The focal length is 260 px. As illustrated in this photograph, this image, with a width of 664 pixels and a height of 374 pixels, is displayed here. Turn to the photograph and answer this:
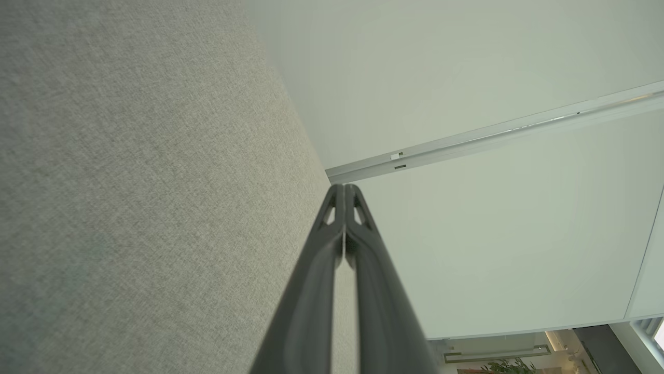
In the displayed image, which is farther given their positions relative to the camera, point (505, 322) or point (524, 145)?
point (505, 322)

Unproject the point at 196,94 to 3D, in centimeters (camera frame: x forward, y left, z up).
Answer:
(20.1, 11.0, 6.7)

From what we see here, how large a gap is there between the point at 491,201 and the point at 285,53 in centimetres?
76.5

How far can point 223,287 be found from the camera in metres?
0.18

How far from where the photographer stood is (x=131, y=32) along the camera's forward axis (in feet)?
0.53

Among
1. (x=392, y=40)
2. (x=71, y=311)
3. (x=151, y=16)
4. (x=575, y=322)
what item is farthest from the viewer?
(x=575, y=322)

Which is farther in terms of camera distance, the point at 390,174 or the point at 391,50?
the point at 390,174

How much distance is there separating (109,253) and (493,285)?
123.6 cm

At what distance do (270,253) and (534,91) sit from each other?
0.73m

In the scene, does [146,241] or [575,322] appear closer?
[146,241]

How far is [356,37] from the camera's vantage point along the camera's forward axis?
0.60 metres

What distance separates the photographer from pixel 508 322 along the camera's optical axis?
1118 mm

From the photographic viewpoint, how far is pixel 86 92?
12.9 centimetres

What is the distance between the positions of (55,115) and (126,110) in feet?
0.12

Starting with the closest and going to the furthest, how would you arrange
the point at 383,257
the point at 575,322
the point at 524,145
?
the point at 383,257, the point at 524,145, the point at 575,322

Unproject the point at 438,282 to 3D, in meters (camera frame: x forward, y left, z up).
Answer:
(1.035, -0.436, -0.436)

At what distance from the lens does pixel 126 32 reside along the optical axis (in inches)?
6.18

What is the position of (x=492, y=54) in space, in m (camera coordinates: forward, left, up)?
(0.585, -0.376, 0.290)

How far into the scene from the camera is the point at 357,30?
595 millimetres

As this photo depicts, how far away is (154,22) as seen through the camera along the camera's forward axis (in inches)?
7.08

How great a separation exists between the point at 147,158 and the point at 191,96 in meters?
0.07

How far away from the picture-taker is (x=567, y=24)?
20.97 inches

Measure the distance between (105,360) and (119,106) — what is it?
0.441 feet
